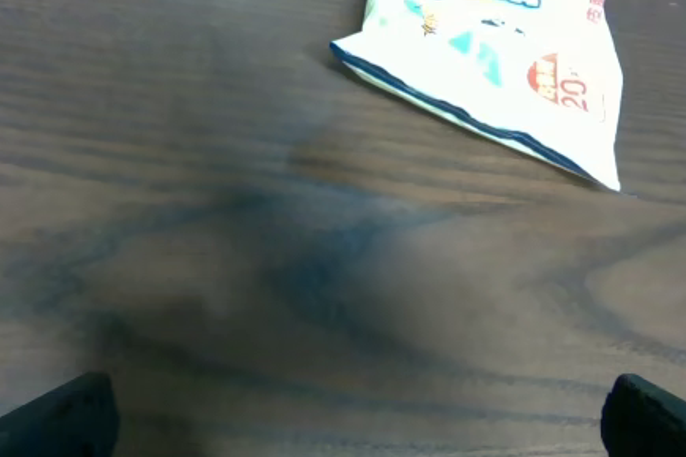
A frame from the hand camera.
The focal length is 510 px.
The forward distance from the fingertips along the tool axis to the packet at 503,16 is 16 cm.
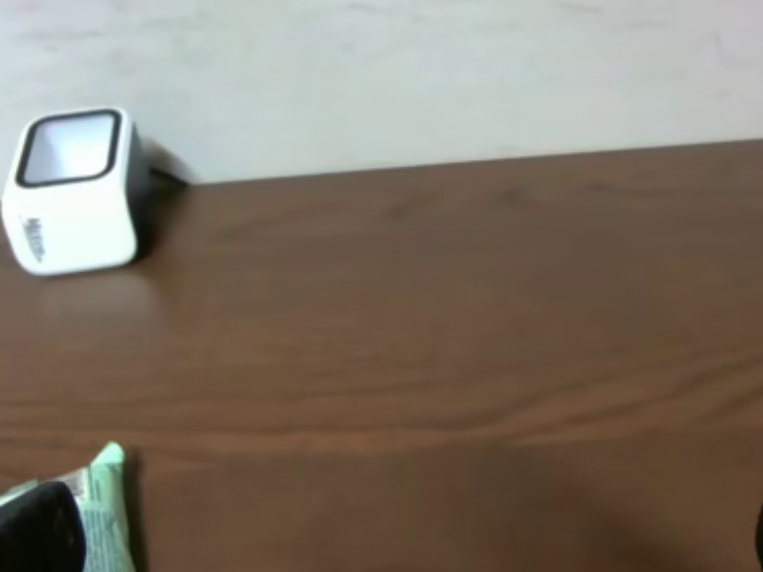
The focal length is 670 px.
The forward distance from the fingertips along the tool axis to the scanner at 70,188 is 37 cm.
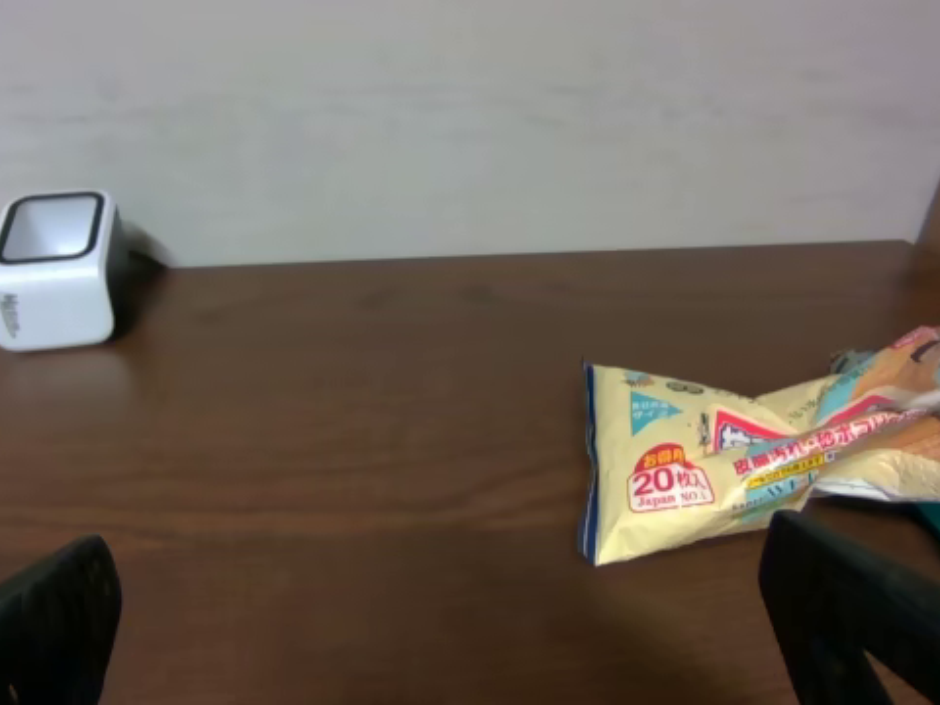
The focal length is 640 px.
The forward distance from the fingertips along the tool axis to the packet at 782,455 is 17 cm.
